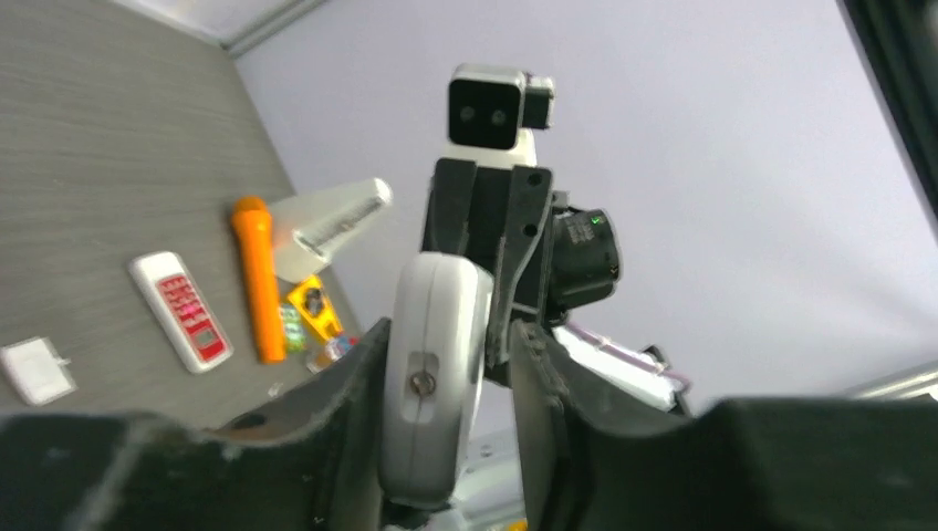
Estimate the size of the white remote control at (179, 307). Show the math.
True span ≈ 13.5 cm
Opposite edges: (149, 255), (215, 366)
Span in the image = √((215 - 149)² + (366 - 255)²) = 129 px
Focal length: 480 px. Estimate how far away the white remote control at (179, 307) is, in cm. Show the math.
Distance from the camera = focal length × true span / span in the image = 480 × 13.5 / 129 = 50.2 cm
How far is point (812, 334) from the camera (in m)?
0.793
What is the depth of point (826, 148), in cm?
74.9
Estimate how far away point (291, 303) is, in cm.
69.1
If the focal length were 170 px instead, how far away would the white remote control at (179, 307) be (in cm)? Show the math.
Distance from the camera = focal length × true span / span in the image = 170 × 13.5 / 129 = 17.8 cm
